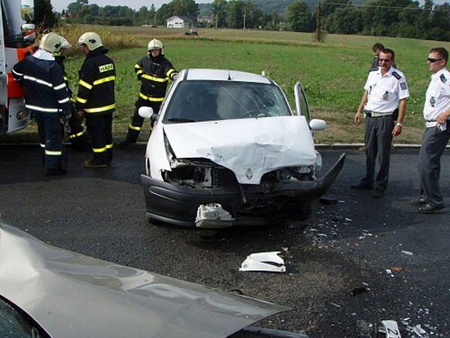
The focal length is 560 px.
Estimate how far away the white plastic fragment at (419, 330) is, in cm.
389.8
